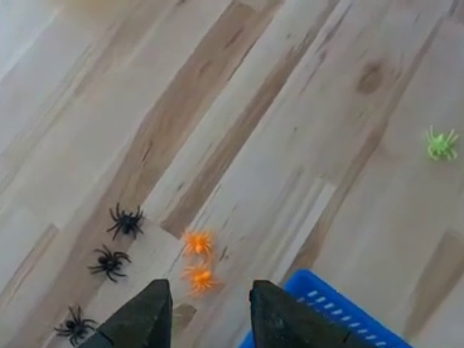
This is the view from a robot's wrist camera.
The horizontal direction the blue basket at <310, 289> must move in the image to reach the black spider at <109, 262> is left.
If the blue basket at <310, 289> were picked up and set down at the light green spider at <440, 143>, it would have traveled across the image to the right.
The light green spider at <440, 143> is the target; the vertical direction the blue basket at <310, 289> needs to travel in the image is up.
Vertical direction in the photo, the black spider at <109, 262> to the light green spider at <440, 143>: up.
